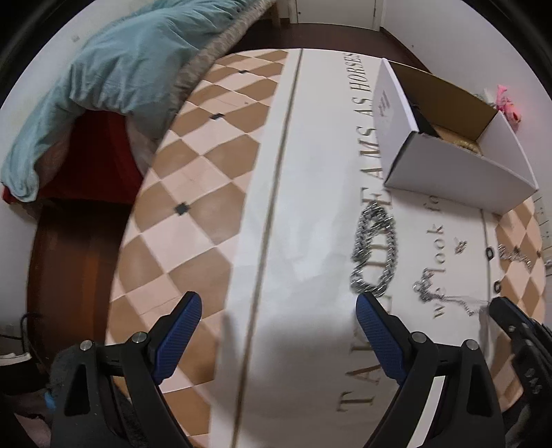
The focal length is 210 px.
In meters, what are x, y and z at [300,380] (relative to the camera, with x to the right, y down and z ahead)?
(0.016, 0.104, 0.124)

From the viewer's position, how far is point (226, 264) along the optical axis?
0.157 meters

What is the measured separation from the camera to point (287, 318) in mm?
141

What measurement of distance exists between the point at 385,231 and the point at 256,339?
0.128 meters

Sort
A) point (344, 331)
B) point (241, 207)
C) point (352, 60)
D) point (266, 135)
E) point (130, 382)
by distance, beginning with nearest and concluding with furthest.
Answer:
point (130, 382)
point (344, 331)
point (241, 207)
point (266, 135)
point (352, 60)

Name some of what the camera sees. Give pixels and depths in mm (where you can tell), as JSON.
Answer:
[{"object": "bed", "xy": [114, 65]}, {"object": "white lettered runner", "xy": [311, 241], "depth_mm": 157}]

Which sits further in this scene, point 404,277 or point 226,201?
point 226,201

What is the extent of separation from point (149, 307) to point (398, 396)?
7.21 inches

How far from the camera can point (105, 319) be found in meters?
0.572

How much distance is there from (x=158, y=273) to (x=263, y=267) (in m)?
0.093

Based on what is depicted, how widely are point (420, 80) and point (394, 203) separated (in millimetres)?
149

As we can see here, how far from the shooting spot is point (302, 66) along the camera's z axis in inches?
9.52

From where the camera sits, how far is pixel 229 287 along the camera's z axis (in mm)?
151

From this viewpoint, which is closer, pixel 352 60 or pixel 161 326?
pixel 161 326

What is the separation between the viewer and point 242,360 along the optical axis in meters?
0.133

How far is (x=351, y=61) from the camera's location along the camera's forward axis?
24.4 cm

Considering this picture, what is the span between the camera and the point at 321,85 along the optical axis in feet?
0.722

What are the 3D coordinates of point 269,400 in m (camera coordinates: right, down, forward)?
(-0.006, 0.122, 0.121)
